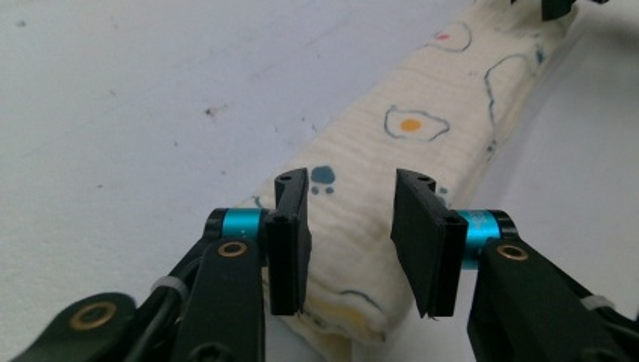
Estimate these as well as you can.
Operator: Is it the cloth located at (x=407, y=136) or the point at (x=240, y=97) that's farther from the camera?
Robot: point at (x=240, y=97)
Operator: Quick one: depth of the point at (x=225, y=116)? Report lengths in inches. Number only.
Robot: 7.1
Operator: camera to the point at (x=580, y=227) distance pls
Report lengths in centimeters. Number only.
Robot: 15.5
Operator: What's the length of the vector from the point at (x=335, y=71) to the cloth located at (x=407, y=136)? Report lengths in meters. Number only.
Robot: 0.084
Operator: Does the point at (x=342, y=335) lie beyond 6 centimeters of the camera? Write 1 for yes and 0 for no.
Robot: 1
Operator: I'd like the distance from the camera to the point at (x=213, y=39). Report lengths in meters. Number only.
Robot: 0.226
